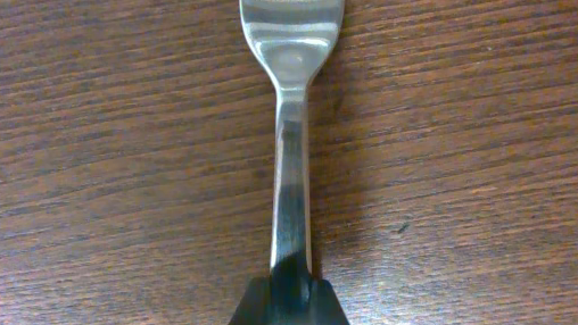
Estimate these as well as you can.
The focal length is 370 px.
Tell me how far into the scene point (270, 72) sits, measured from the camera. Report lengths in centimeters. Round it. 9 cm
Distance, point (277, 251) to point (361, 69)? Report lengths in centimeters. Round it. 5 cm
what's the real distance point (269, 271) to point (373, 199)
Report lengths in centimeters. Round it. 3 cm
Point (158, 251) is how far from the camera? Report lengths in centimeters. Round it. 10 cm
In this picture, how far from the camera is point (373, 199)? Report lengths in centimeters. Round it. 10 cm
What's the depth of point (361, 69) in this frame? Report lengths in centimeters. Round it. 10 cm
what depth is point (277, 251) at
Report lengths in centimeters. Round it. 10 cm
